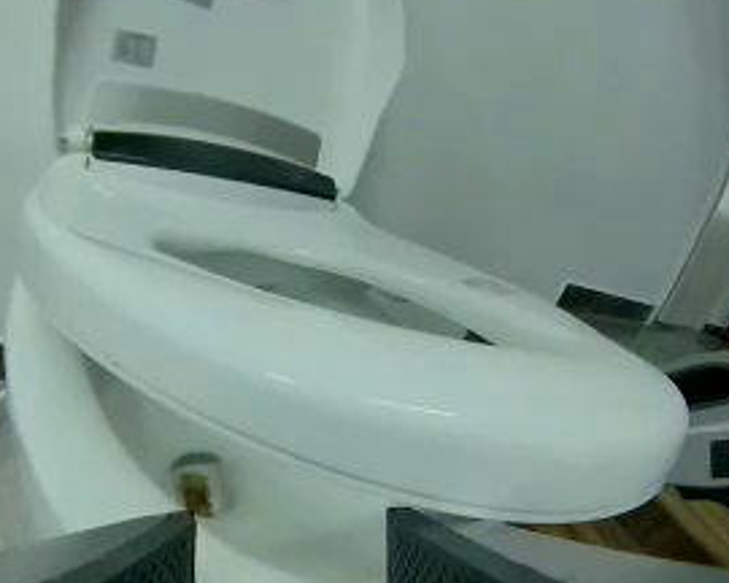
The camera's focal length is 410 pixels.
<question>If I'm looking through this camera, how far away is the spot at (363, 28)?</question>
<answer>The spot at (363, 28) is at a depth of 53.8 cm.</answer>
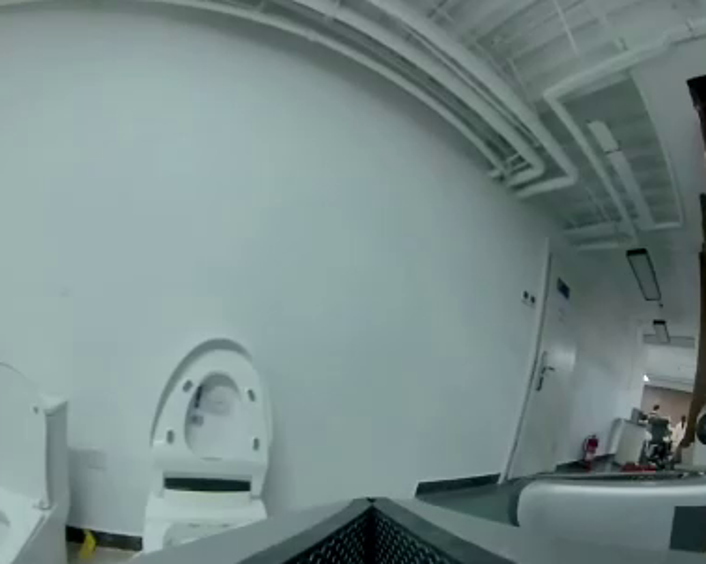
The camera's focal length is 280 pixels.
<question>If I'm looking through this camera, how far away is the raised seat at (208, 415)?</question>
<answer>The raised seat at (208, 415) is at a depth of 88.0 cm.</answer>
